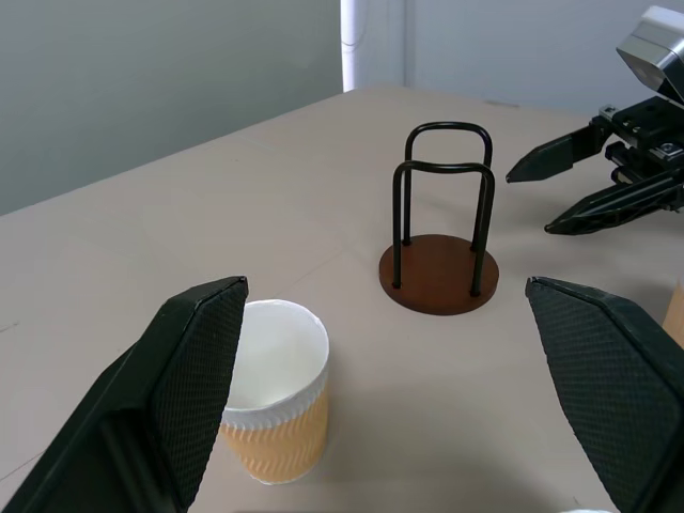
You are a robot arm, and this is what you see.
**Question:** how far the surface at [670, 196] from the surface at [317, 363]
Give it in millimeters. Answer in a sentence.
**Answer:** A string stretched from the surface at [670, 196] to the surface at [317, 363] would measure 244 millimetres.

**Question:** Between the surface at [378, 67] and the surface at [362, 490], which is nearer the lens? Answer in a sentence.
**Answer:** In the depth comparison of the surface at [362, 490] and the surface at [378, 67], the closer one is the surface at [362, 490].

**Question:** How far back from the lens is the surface at [670, 196] (millimeters)? Answer in a sentence.
**Answer:** The depth of the surface at [670, 196] is 263 millimetres.

**Question:** How far into the scene is the surface at [306, 441], counting from the camera (millimeters)? Answer in a sentence.
**Answer:** Seen from the camera, the surface at [306, 441] lies at a depth of 225 millimetres.

**Question:** I'd like to know the distance between the surface at [410, 34] and the surface at [306, 441]. Give it in millimeters. Answer in a sentence.
**Answer:** The distance from the surface at [410, 34] to the surface at [306, 441] is 971 millimetres.

**Question:** From this vantage point, how far off is the surface at [392, 71] (millimeters)? Answer in a sentence.
**Answer:** From the viewpoint of this photo, the surface at [392, 71] is 1005 millimetres away.

